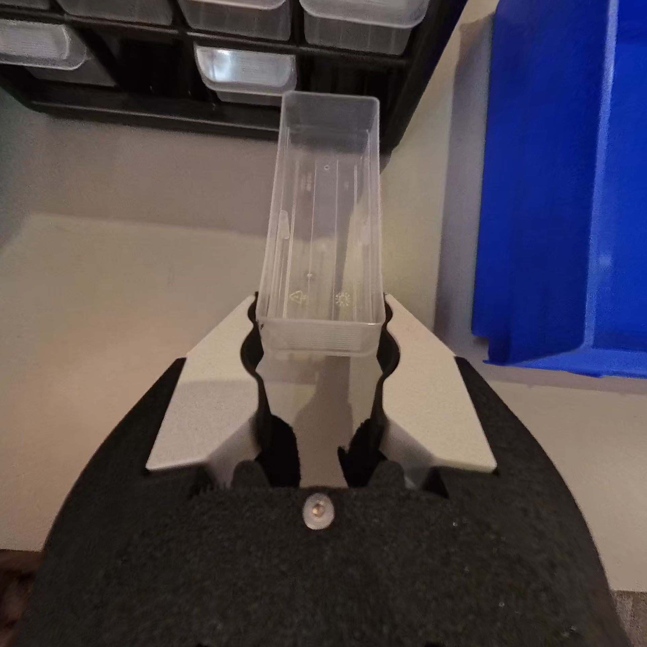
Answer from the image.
> Does the camera see pixel column 569, row 375 from a shorter distance than pixel column 358, row 4? True or false?
false
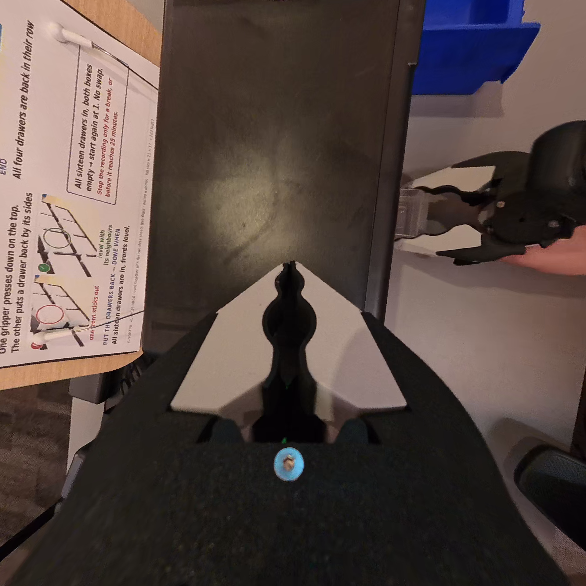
> Does the camera see pixel column 365, row 12 from a shorter distance than pixel column 77, row 462? True or false?
true
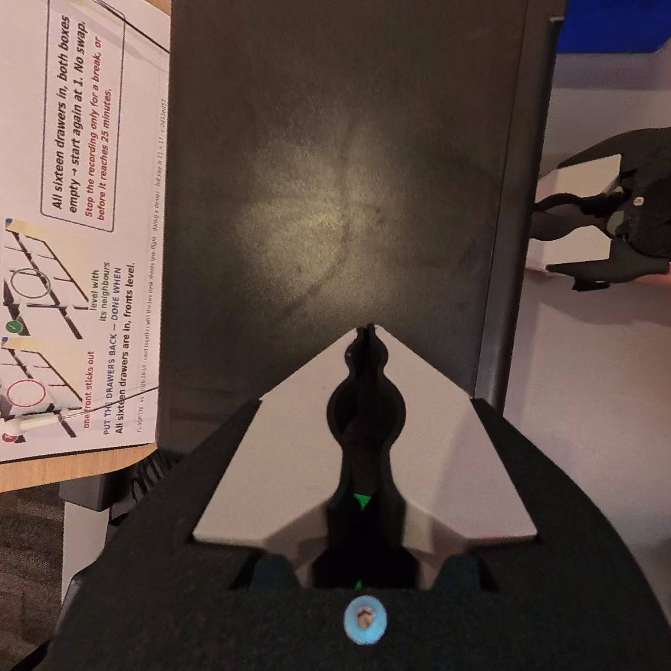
> Does the camera see pixel column 516, row 18 from a shorter distance than pixel column 335, row 463? True or false?
false
